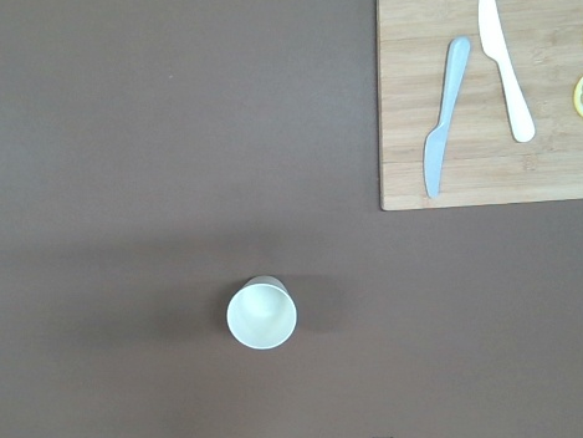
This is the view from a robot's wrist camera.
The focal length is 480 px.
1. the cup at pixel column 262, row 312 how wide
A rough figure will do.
0.08 m
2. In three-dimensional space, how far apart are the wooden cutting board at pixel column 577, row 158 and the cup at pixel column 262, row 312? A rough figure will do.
0.40 m
